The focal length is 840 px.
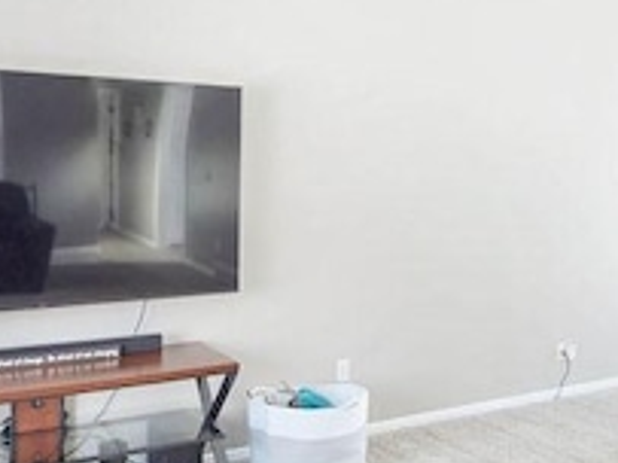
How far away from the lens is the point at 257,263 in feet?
12.5

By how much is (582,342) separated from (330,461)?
214 centimetres

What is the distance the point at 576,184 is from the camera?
4.78 metres

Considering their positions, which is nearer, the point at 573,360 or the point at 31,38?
the point at 31,38

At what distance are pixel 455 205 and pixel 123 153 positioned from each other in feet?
5.90

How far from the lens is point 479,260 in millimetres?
4420

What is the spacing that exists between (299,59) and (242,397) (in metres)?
1.55

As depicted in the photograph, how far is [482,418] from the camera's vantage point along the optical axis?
14.2ft

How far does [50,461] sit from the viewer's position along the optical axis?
126 inches

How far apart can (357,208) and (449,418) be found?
121 cm

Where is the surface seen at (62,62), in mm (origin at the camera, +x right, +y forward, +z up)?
(-944, 3383, 651)

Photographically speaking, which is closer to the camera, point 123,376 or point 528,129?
point 123,376

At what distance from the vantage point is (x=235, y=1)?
12.3 feet

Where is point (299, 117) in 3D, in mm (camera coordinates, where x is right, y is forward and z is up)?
(-27, 3902, 517)

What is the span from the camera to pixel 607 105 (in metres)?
4.91

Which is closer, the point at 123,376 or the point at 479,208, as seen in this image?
the point at 123,376

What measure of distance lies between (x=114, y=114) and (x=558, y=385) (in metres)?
2.91

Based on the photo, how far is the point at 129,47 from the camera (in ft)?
11.5

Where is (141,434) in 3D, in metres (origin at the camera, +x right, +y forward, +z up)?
(-0.67, 3.47, -0.83)

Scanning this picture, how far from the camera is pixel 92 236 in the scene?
3.27 meters

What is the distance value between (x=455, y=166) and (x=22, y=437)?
7.95 feet
